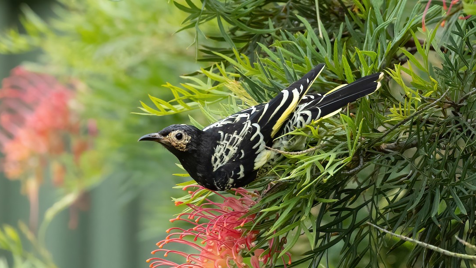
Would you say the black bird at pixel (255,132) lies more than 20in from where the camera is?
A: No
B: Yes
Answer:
B
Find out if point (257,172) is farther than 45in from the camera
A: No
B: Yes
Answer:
A
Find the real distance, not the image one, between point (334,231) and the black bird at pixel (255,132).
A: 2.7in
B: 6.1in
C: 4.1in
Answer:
C
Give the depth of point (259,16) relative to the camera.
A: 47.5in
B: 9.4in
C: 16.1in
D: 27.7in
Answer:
D
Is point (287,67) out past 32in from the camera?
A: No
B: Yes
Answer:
A
